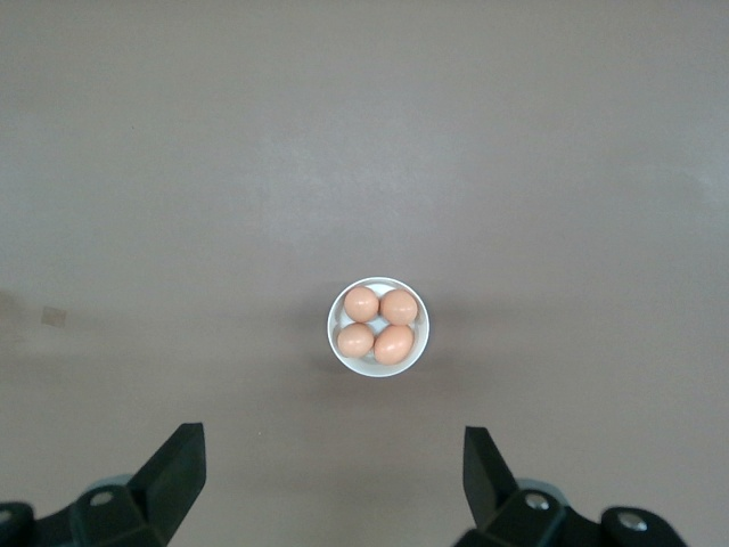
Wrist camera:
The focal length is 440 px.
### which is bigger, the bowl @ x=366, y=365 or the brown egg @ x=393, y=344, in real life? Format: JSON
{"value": "bowl"}

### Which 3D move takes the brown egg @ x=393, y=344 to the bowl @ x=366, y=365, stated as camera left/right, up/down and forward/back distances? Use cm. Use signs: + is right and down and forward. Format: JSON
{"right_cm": -3.2, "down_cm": 2.7, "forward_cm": 1.7}

